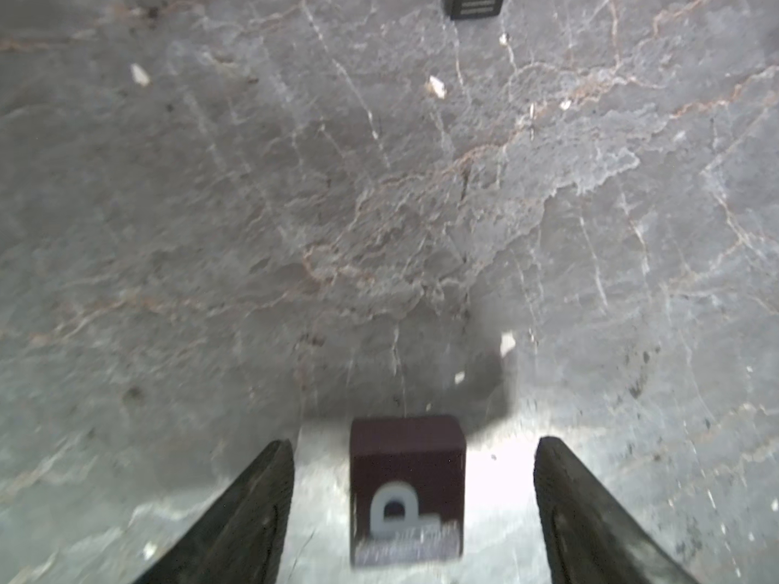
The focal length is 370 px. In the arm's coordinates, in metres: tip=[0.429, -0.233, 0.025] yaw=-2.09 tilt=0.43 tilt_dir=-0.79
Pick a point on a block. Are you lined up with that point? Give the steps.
Block: pixel (406, 453)
Going straight down, the gripper lands at: (414, 464)
Error right in the image: about -0.003 m
Error up in the image: about 0.005 m
Image right, in the arm's axes = (cos(yaw), sin(yaw)) = (cos(-2.09), sin(-2.09)) = (-0.496, -0.868)
Image up, in the arm's axes = (-sin(yaw), cos(yaw)) = (0.868, -0.496)
Move = error right * image right + error up * image up = -0.003 * (-0.496, -0.868) + 0.005 * (0.868, -0.496) = (0.006, 0.000) m
Goal = tip + move = (0.429, -0.233) + (0.006, 0.000) = (0.435, -0.233) m
Length of the move = sqrt(0.006^2 + 0.000^2) = 0.006 m
Lined up (within 0.02 m)? 0.006 < 0.02, so yes
